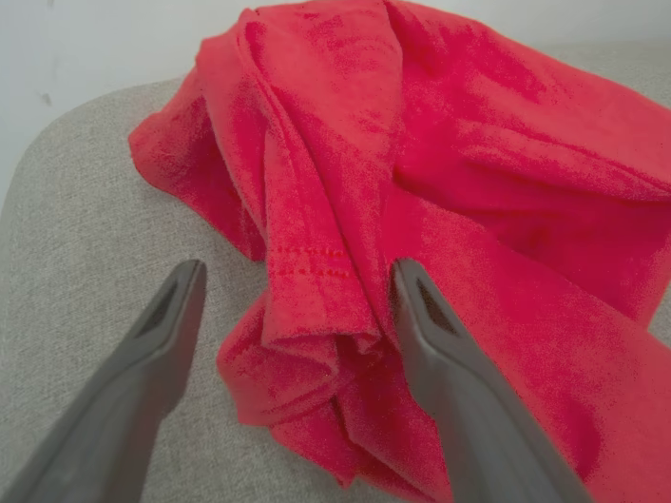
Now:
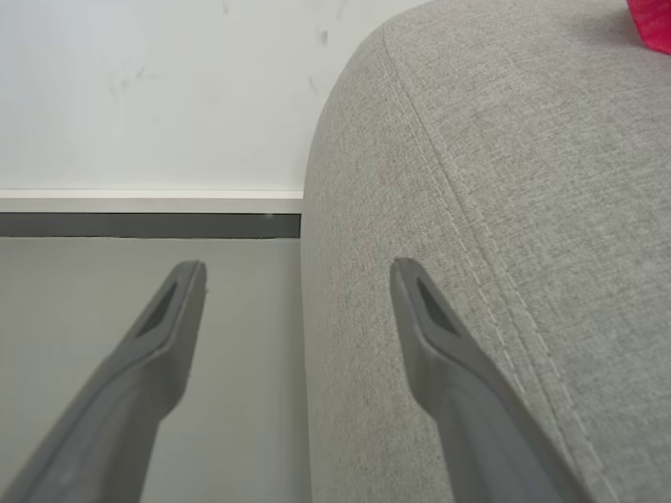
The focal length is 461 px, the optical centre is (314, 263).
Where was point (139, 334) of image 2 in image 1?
on the gripper
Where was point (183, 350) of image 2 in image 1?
on the gripper
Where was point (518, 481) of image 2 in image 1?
on the gripper
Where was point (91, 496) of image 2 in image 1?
on the gripper
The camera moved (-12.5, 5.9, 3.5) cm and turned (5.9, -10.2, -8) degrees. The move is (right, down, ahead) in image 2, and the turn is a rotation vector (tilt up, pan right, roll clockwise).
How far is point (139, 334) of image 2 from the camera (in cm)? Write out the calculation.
In image 1: it moves with the camera, so can't triangulate
Depth by eye: about 8.9 cm
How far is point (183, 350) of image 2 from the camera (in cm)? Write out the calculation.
In image 1: it moves with the camera, so can't triangulate
Depth by eye: about 9.3 cm
